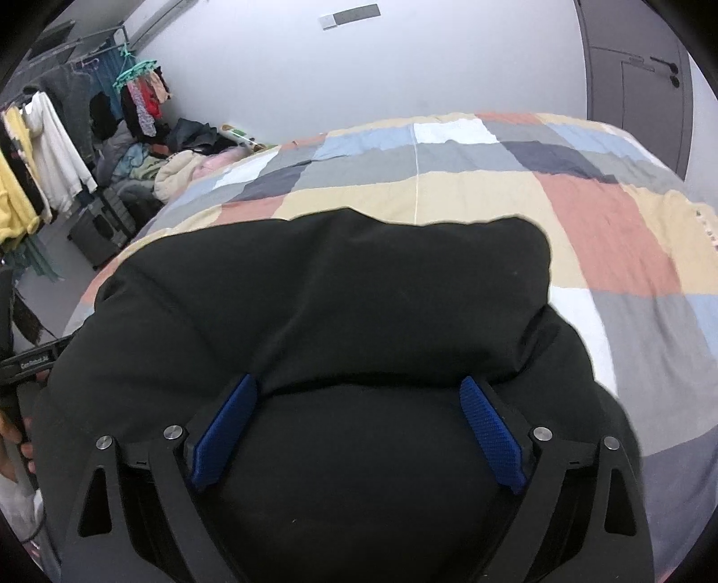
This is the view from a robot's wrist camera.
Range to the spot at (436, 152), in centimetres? 45.7 cm
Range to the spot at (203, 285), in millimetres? 123 mm
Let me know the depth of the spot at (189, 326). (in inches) 4.8 in
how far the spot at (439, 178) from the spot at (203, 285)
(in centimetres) 38.1 cm
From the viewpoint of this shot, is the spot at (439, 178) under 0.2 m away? no
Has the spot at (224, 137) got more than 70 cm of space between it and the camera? yes
